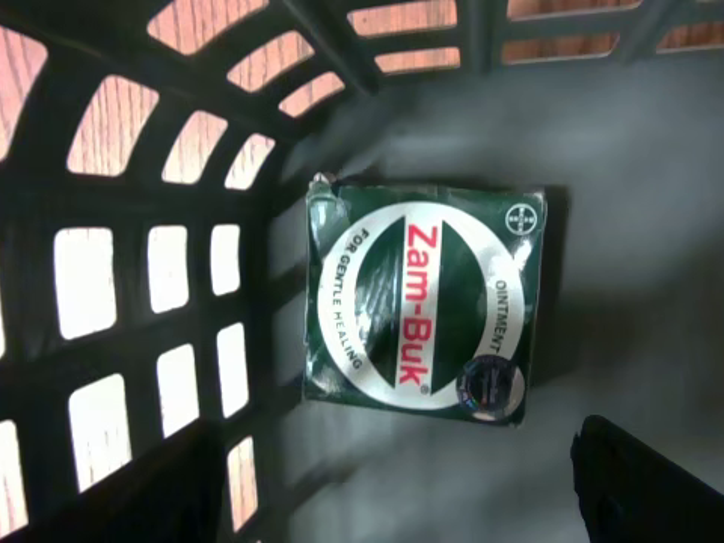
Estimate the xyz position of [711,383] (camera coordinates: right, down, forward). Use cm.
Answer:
(10.2, 3.3, 13.5)

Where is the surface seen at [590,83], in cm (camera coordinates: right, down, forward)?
(6.3, -5.2, 13.0)

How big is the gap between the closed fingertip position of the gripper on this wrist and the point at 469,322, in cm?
4.3

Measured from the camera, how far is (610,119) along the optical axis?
0.13 meters

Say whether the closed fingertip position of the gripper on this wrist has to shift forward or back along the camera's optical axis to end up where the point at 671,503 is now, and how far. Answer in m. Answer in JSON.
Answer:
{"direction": "back", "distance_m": 0.034}

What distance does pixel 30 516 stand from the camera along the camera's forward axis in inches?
3.43

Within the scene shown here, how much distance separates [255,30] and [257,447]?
0.12 meters

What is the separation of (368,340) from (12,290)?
0.255 ft

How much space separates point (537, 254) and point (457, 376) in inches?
1.49

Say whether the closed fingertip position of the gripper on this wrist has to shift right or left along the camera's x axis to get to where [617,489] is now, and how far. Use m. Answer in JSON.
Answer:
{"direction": "right", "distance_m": 0.034}

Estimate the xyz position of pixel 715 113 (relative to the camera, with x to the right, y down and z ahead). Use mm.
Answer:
(96, -43, 126)

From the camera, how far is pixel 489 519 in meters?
0.15

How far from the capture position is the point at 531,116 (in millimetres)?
134

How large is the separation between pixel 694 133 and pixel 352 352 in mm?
111

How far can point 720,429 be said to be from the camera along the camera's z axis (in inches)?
5.36

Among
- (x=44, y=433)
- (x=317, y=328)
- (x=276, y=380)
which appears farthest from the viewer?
(x=276, y=380)

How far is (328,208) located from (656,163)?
9.2 cm

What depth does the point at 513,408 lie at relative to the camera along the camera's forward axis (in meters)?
0.12

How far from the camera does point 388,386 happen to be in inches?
5.16

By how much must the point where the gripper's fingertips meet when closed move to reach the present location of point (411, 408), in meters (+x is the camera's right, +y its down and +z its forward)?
(0.008, 0.003, 0.035)

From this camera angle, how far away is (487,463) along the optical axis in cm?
15.3

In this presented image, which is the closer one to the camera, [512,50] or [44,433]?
[44,433]

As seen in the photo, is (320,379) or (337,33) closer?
(337,33)

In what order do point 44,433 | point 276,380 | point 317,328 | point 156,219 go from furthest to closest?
1. point 276,380
2. point 317,328
3. point 156,219
4. point 44,433

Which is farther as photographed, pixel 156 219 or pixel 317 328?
pixel 317 328

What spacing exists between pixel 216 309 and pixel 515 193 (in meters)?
0.08

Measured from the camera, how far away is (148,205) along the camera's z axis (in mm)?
107
